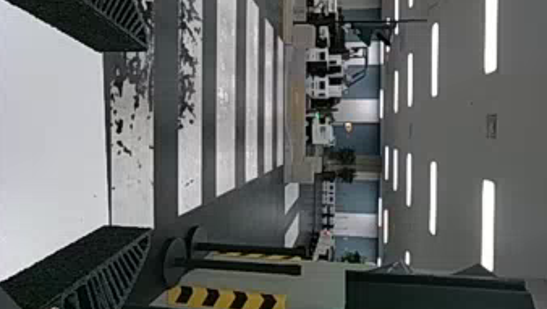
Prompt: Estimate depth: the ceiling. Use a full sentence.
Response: By my estimate, the ceiling is 2.71m from the camera.

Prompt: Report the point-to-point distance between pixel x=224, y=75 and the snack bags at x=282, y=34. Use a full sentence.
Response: I can't find the snack bags in this picture.

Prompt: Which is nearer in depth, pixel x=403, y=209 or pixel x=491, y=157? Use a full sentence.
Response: Checking pixel x=403, y=209 against pixel x=491, y=157, the one with less depth is pixel x=491, y=157.

